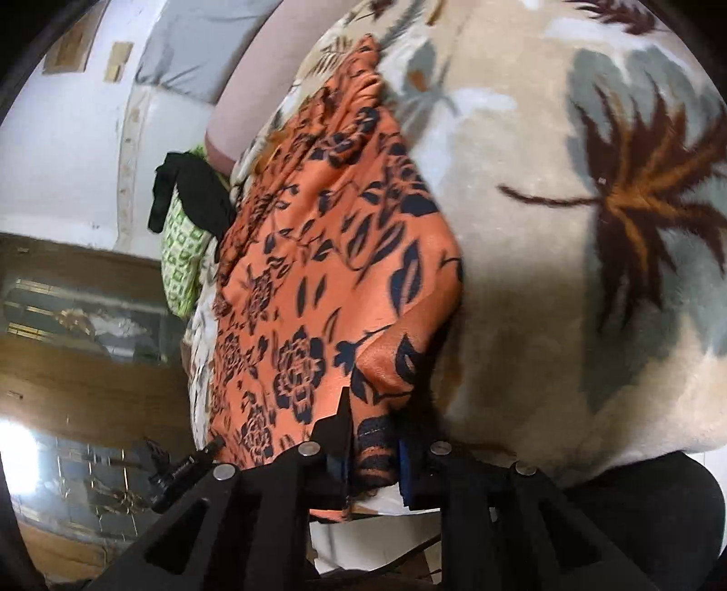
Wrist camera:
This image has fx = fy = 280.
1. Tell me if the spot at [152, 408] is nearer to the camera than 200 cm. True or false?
True
